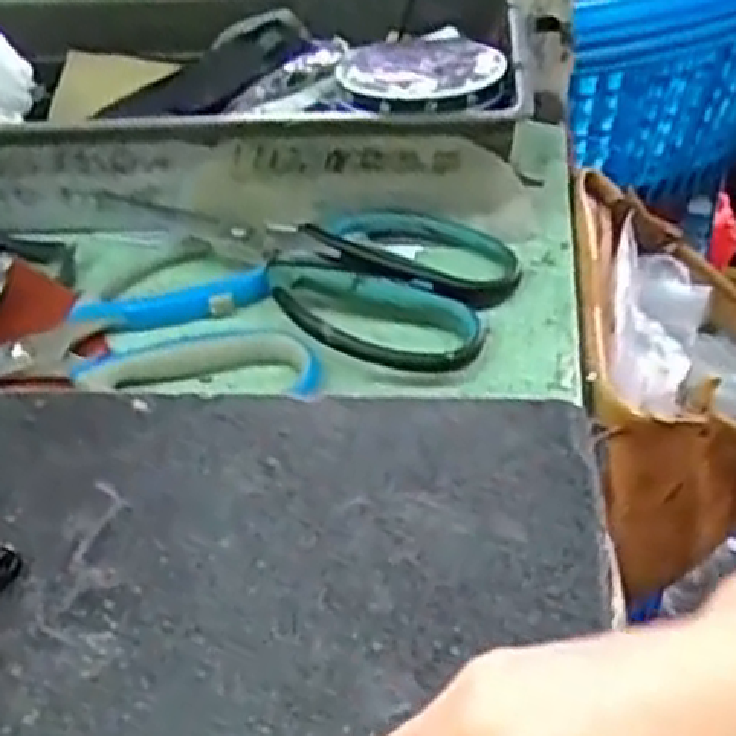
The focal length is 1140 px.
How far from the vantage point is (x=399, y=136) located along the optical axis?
0.49 m

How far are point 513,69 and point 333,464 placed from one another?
0.22 meters

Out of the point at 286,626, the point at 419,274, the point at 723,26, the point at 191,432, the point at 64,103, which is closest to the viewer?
the point at 286,626

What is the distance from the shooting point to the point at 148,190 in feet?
1.70

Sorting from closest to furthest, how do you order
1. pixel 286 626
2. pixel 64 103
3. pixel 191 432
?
1. pixel 286 626
2. pixel 191 432
3. pixel 64 103

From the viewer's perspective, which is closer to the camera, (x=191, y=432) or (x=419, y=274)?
(x=191, y=432)

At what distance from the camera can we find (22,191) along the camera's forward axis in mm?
524

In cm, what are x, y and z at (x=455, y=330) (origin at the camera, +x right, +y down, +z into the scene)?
(3.6, -1.5, 46.7)

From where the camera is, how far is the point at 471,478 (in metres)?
0.38

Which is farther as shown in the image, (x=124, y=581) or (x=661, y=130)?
(x=661, y=130)

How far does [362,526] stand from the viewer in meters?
0.36

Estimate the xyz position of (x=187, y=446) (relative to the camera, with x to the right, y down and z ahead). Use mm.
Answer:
(-63, 27, 395)

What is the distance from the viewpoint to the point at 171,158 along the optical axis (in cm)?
50.6

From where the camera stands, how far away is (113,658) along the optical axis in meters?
0.33

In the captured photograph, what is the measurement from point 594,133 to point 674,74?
5.5 cm

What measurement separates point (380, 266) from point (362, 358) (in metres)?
0.06

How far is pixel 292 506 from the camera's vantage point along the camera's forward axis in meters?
0.37

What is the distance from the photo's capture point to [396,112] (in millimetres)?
487

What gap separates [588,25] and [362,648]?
43.2 cm

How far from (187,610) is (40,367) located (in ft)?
0.52

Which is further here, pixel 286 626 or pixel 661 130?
pixel 661 130

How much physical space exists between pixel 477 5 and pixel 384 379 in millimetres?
223

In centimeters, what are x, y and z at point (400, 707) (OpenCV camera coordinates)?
(0.9, 9.5, 31.4)
